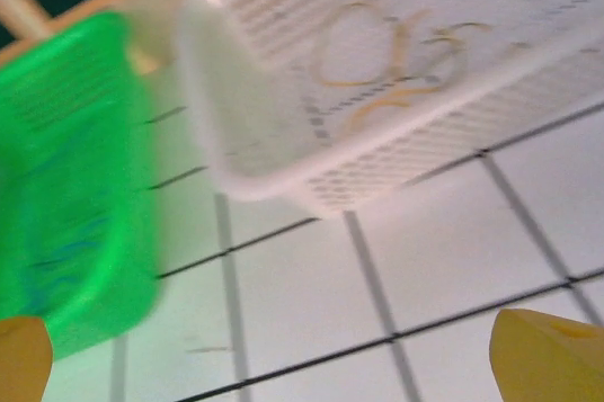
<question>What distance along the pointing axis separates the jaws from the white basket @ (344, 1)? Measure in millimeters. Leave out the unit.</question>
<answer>387</answer>
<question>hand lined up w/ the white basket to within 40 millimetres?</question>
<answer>No</answer>
